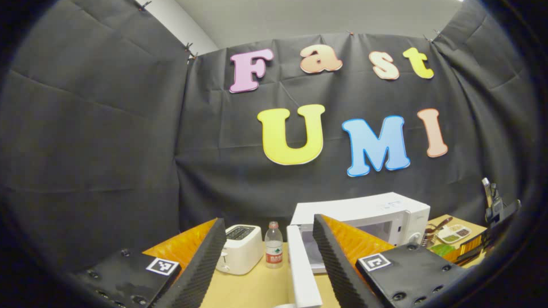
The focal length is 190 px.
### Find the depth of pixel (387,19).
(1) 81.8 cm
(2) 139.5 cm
2

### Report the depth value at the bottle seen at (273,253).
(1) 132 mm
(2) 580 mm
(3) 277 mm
2

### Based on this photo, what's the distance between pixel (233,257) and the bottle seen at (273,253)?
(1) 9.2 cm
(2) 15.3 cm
2

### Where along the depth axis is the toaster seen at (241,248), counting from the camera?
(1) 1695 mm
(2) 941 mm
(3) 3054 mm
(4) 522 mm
4

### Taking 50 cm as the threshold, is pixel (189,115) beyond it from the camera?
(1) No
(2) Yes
2

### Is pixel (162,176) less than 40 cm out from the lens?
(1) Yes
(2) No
2

